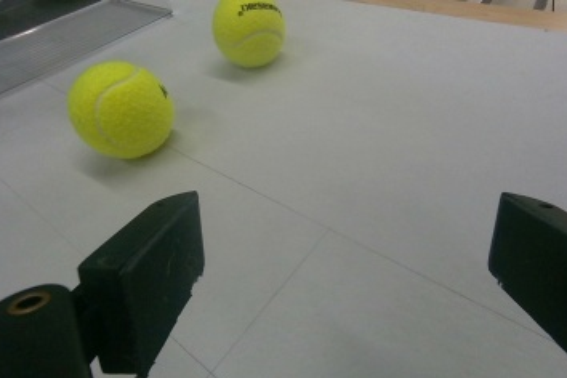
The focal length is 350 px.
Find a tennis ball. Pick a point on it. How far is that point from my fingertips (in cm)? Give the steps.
Where the fingertips would meet: at (340, 212), depth ≈ 11.2 cm
Tennis ball: at (122, 109), depth ≈ 22.2 cm
Ahead = object depth − fingertip depth = 22.2 − 11.2 = 11.0 cm
Right of the fingertips ≈ -13.1 cm
Down from the fingertips ≈ -5.9 cm
Straight-line distance = √(ahead² + right² + down²) = √(11.0² + (-13.1)² + (-5.9)²) = 18.1 cm
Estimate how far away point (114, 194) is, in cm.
23.7
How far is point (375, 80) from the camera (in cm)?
30.2
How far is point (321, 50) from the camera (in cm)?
35.1
